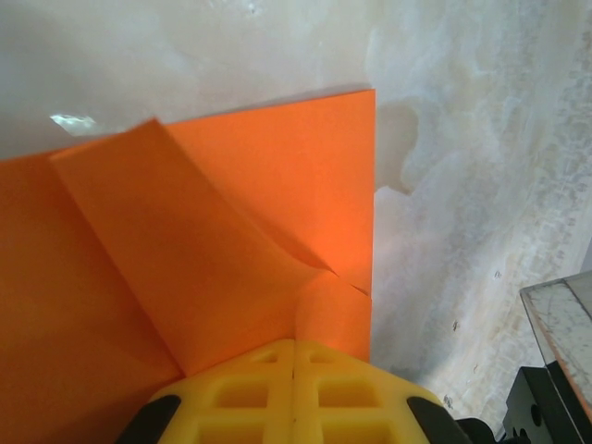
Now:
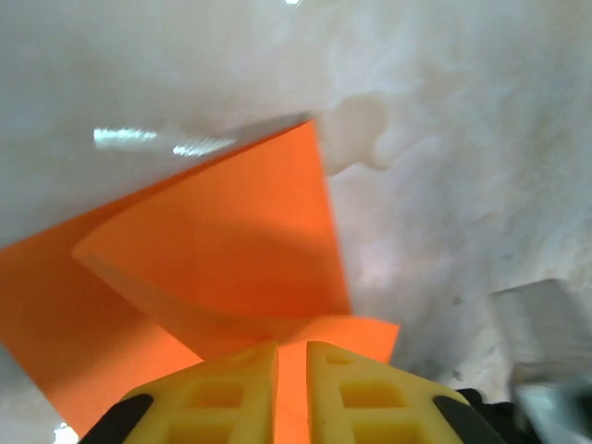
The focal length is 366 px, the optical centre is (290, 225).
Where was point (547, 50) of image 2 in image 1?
[549, 60]
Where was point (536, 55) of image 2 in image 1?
[541, 65]
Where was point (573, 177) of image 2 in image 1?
[550, 190]
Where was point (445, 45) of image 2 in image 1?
[476, 47]
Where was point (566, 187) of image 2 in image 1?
[545, 200]
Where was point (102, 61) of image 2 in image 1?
[57, 26]
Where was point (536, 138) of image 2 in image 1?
[531, 152]
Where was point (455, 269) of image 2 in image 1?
[457, 293]
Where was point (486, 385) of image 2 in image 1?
[467, 403]
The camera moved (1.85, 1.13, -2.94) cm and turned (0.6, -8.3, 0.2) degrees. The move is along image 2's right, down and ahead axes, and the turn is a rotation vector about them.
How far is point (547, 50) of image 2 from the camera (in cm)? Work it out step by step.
Same point in image 1: (549, 60)
Lens distortion: small
Corrected for the turn = (549, 60) rotated by (-0.6, 8.3, -0.2) degrees = (636, 43)
Disparity in x = 636 − 547 = 89 px
Pixels from centre = 636 − 290 = 346 px
Depth = (focal length × move right − pixels from centre × move ahead) ÷ disparity = (366 × 1.85 − 346 × (-2.94)) ÷ 89 = (677.1 − (-1017.24)) ÷ 89 = 1694.34 ÷ 89 = 19.0 cm
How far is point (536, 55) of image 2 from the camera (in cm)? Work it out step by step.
Same point in image 1: (541, 65)
Lens distortion: small
Corrected for the turn = (541, 65) rotated by (-0.6, 8.3, -0.2) degrees = (626, 49)
Disparity in x = 626 − 536 = 90 px
Pixels from centre = 626 − 290 = 336 px
Depth = (focal length × move right − pixels from centre × move ahead) ÷ disparity = (366 × 1.85 − 336 × (-2.94)) ÷ 90 = (677.1 − (-987.84)) ÷ 90 = 1664.94 ÷ 90 = 18.5 cm
